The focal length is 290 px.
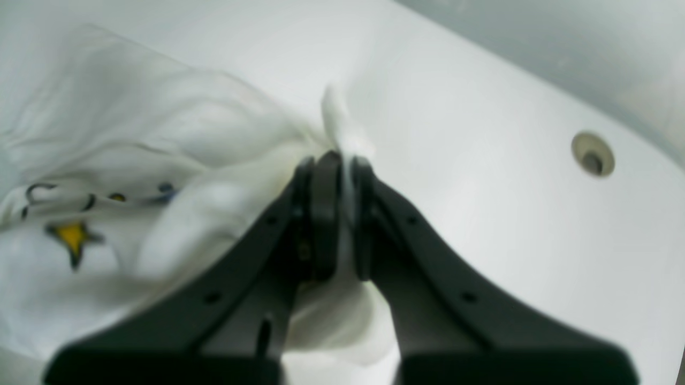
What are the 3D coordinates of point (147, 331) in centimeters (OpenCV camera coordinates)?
(-3.3, 2.3, 4.9)

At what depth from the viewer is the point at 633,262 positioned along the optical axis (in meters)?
0.341

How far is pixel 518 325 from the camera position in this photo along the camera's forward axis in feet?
0.166

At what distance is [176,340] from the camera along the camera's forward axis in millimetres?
47

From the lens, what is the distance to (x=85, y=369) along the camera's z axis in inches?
1.50

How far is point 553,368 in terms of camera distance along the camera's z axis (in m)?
0.038

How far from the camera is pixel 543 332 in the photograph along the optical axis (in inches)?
1.93

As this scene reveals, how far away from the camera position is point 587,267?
32.8cm

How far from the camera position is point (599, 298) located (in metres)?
0.320

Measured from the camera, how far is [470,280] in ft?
0.203

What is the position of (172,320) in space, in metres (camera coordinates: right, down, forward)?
(-0.030, 0.023, 0.052)
